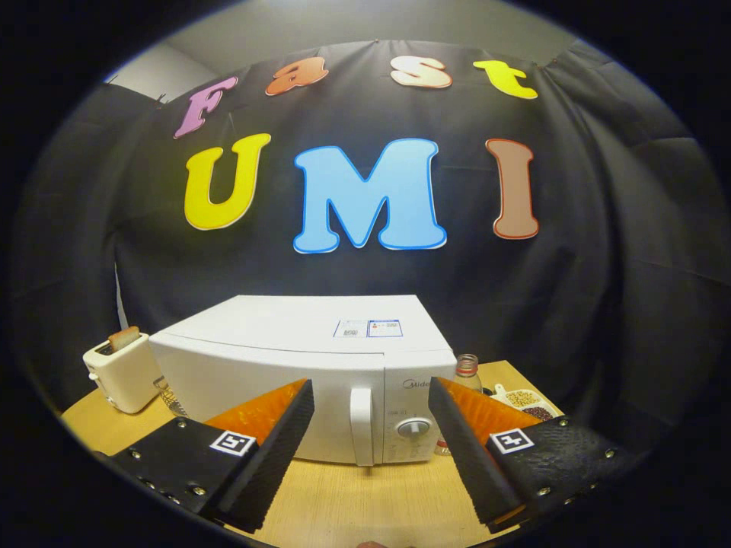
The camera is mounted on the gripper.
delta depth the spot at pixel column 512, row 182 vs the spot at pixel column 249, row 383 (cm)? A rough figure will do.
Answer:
28 cm
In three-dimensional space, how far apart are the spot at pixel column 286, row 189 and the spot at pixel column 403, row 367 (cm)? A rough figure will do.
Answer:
54 cm
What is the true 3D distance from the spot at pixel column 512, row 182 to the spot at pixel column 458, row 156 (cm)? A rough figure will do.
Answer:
15 cm
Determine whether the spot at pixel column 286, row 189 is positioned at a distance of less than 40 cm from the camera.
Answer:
nope
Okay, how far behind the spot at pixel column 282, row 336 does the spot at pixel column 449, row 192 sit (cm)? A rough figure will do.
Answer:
25 cm
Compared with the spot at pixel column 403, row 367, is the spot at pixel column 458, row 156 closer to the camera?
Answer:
nope
